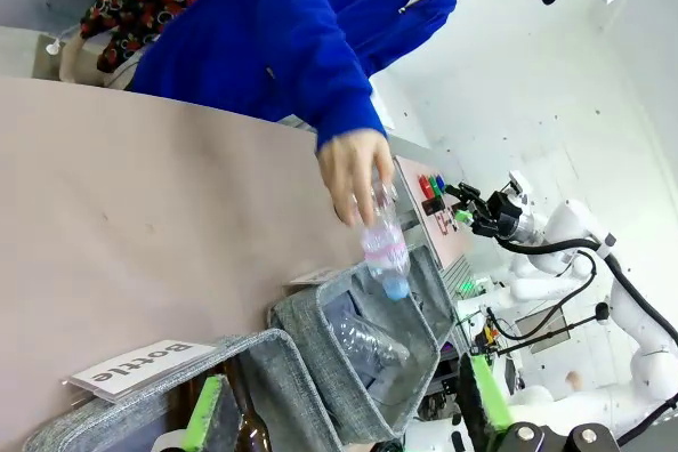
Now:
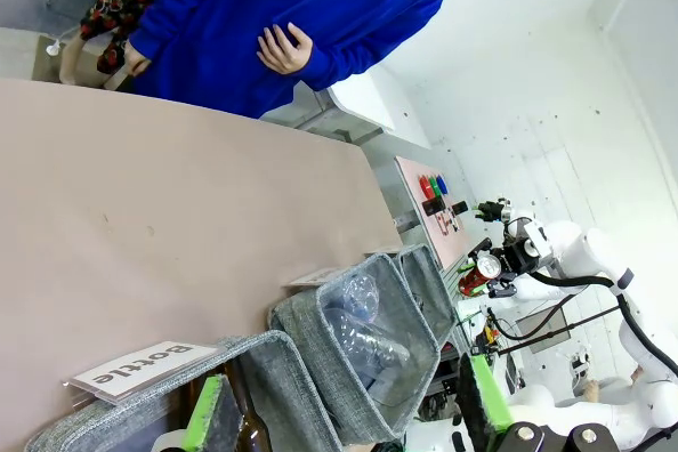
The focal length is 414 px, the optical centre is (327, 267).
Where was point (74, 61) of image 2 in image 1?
[74, 59]
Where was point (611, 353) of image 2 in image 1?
[610, 353]
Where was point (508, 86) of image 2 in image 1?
[508, 86]
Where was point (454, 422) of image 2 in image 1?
[454, 422]
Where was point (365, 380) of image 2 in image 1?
[365, 379]
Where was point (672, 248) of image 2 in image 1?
[672, 248]
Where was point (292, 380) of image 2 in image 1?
[292, 379]
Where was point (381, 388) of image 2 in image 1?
[381, 387]
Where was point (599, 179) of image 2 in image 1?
[599, 179]
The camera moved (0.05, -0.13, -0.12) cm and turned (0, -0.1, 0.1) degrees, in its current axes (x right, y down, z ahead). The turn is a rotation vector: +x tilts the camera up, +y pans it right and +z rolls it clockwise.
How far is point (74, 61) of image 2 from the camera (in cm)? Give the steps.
Same point in image 1: (74, 59)
Lens distortion: too large to triangulate
Depth ≈ 126.0 cm
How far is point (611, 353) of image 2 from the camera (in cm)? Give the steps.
Same point in image 1: (610, 353)
Lens distortion: too large to triangulate
Depth ≈ 263.4 cm
